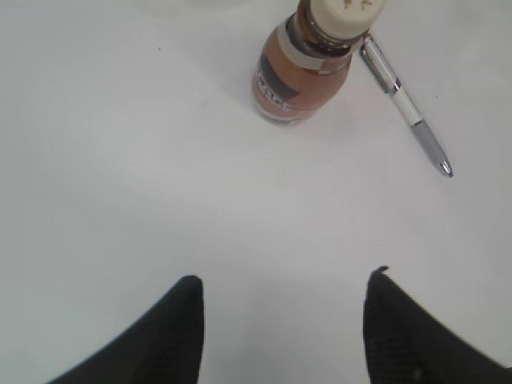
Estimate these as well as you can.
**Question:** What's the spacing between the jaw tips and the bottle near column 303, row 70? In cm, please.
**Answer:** 16 cm

